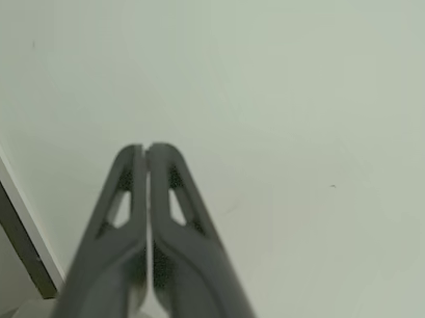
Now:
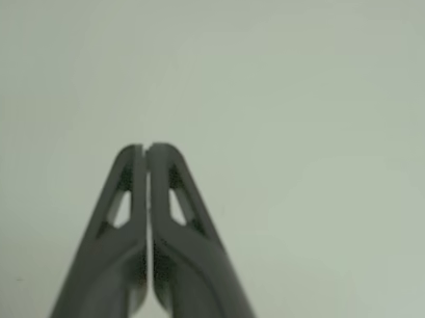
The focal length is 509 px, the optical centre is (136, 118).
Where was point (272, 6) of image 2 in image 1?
out of view
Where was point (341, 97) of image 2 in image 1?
out of view
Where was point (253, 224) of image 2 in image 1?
[383, 175]
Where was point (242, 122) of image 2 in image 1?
[351, 69]
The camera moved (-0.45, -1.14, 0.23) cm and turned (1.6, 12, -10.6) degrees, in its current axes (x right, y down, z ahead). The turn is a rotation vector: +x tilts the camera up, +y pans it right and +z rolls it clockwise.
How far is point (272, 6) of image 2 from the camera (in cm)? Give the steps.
Match in image 1: out of view, so can't triangulate
Estimated depth ≈ 66.3 cm
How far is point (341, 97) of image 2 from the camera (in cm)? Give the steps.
Match in image 1: out of view, so can't triangulate
Estimated depth ≈ 72.3 cm
